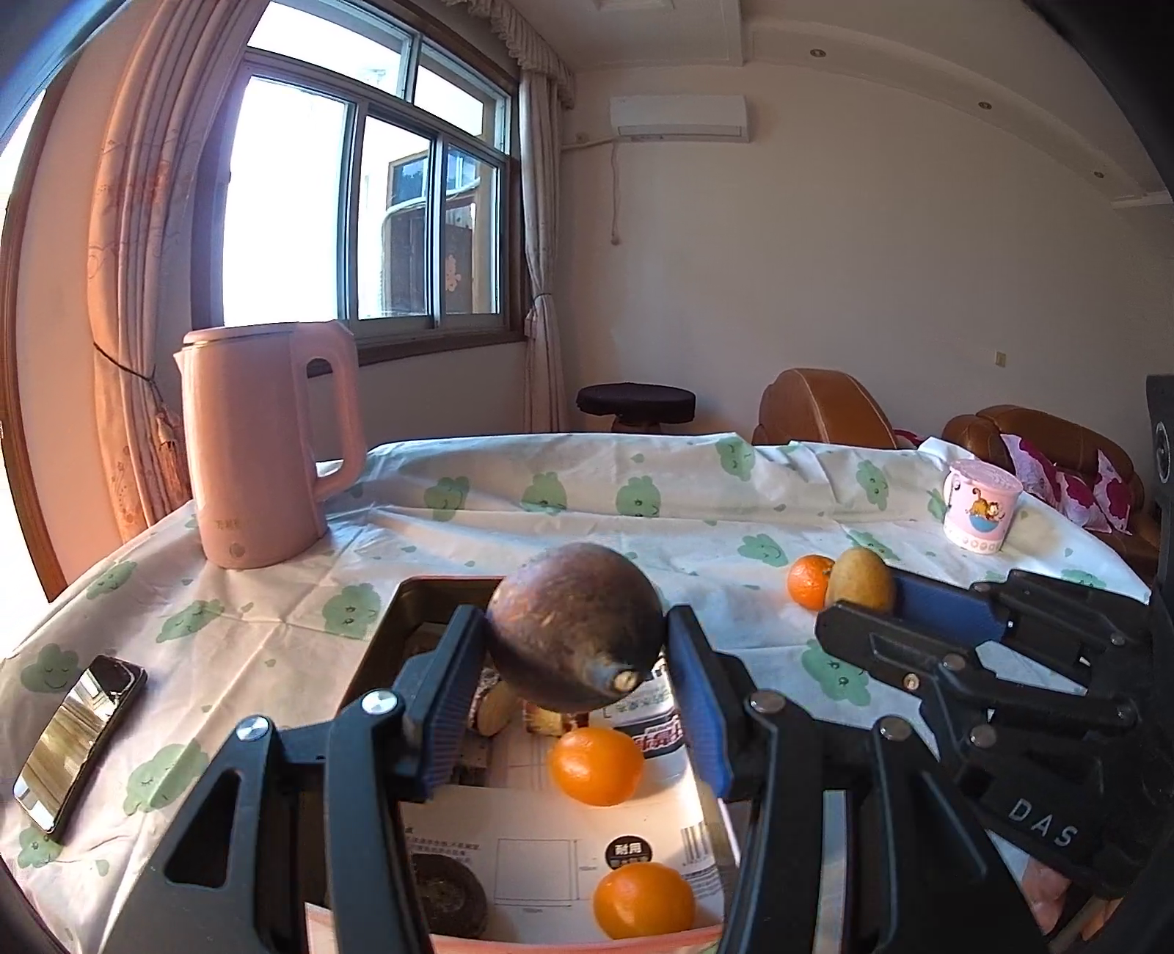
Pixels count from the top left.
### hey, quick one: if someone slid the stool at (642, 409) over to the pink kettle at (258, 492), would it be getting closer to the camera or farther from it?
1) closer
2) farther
1

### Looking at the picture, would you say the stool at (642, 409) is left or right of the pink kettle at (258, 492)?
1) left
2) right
2

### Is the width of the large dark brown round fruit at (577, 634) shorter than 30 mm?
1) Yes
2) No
2

